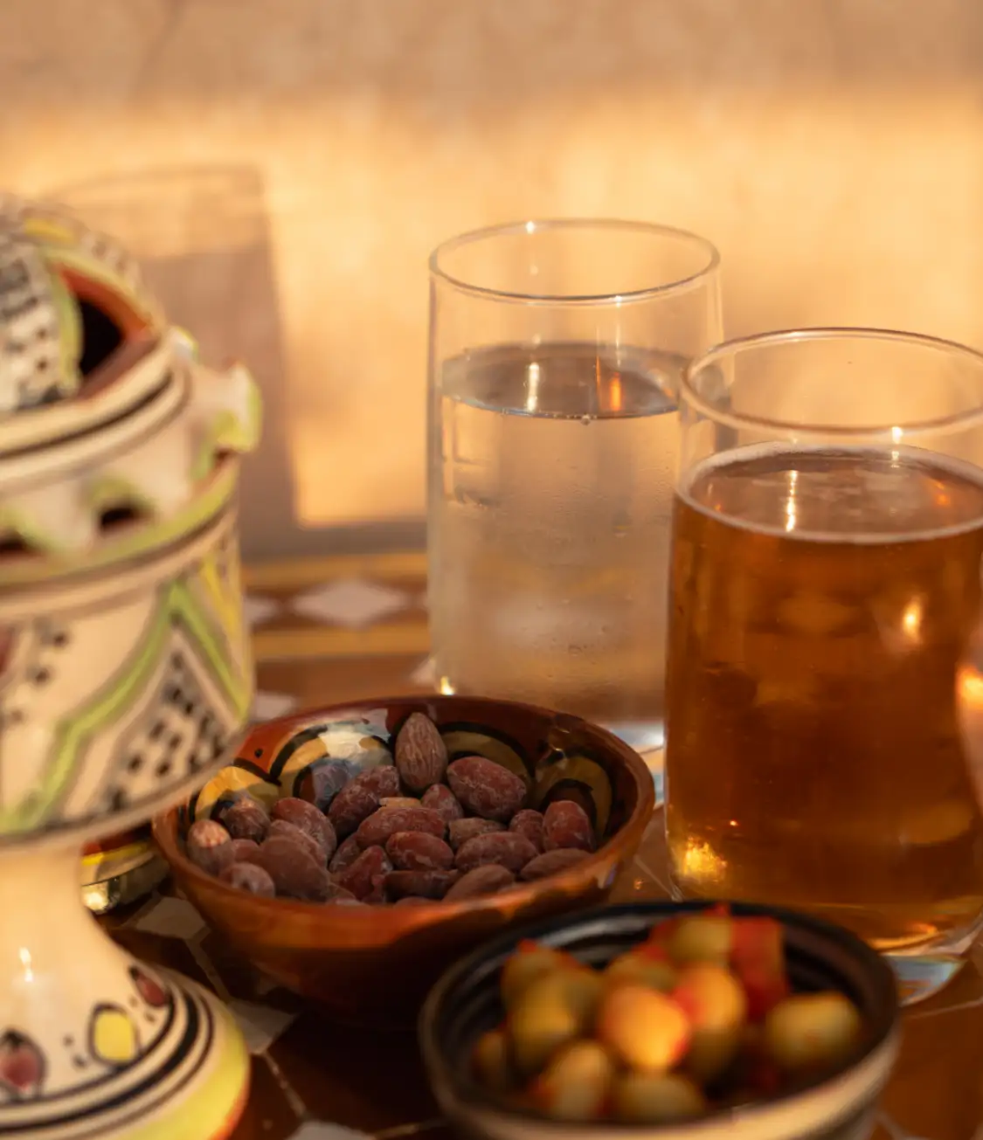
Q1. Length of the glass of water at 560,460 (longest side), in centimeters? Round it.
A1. 13 centimeters

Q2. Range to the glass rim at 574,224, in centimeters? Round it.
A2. 75 centimeters

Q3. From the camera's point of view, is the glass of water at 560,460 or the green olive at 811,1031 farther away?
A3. the glass of water

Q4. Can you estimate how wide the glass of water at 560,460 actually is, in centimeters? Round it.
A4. 6 centimeters

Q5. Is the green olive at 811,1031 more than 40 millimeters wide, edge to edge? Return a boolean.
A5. false

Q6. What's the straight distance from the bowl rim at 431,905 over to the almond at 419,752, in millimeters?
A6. 87 millimeters

